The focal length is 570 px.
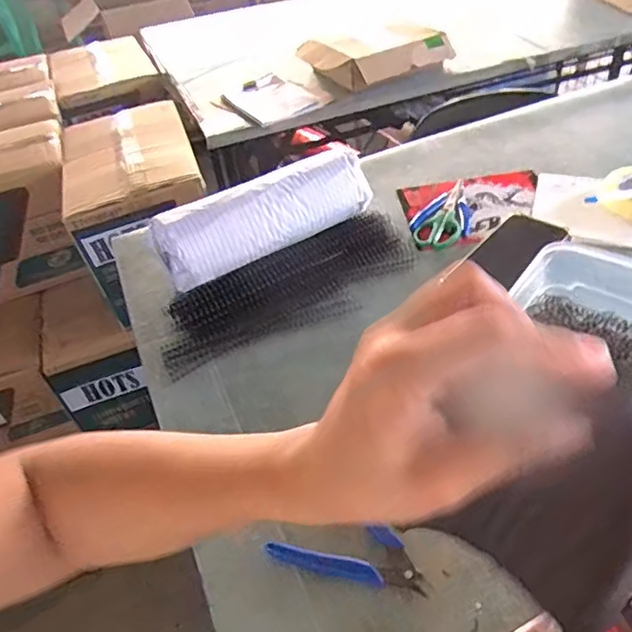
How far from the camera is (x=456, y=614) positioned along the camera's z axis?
0.392 metres

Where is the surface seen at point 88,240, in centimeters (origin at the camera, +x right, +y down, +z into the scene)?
(-46.5, -15.6, 119.4)

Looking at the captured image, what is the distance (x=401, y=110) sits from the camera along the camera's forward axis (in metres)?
1.488

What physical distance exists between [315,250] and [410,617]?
0.421 m

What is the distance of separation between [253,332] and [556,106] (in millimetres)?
665

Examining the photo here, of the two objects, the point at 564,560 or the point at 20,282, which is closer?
the point at 564,560

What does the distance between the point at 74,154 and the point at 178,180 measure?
36.4 centimetres

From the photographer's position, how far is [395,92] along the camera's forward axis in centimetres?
141.9

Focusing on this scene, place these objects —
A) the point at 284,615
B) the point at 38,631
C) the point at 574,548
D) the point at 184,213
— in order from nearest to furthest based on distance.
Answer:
the point at 574,548
the point at 284,615
the point at 184,213
the point at 38,631

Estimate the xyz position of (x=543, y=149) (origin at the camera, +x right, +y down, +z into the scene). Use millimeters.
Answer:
(349, -255, 848)

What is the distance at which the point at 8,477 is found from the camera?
1.107 feet

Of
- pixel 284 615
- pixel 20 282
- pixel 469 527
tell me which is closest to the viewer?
pixel 469 527

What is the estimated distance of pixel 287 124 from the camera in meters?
1.369

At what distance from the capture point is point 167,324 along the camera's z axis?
0.650 meters

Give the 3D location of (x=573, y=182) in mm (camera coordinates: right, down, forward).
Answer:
(359, -186, 768)

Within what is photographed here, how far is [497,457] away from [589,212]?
23.47 inches

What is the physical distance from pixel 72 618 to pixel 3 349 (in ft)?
2.209

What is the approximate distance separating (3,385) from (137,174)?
0.579 meters

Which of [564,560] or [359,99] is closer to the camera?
[564,560]

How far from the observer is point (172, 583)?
4.226 feet

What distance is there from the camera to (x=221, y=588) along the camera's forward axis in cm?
42.7

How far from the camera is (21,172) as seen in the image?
53.96 inches

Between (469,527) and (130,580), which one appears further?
(130,580)
